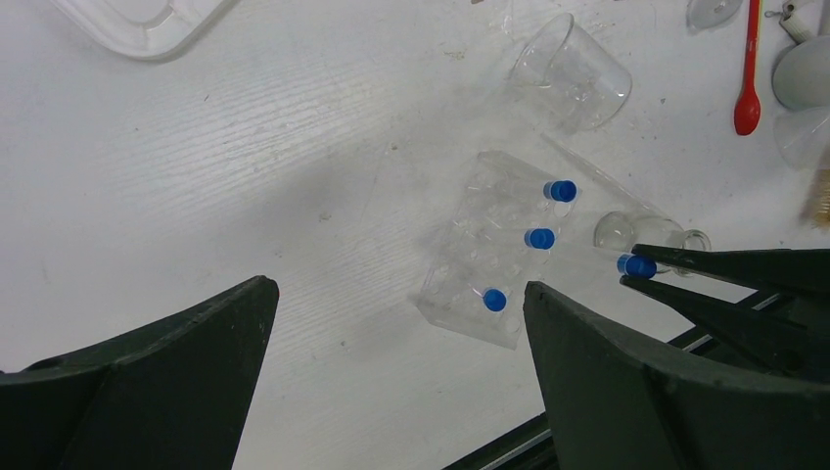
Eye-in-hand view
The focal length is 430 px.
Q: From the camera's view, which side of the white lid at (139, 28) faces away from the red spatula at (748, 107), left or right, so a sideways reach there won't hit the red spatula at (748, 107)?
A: left
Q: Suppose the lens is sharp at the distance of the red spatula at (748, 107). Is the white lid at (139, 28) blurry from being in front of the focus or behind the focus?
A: in front of the focus
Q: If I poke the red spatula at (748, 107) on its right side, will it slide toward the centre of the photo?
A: yes
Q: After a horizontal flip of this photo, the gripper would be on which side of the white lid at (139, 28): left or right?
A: left
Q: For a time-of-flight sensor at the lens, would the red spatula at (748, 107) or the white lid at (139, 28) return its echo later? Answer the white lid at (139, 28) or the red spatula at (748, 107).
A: the red spatula
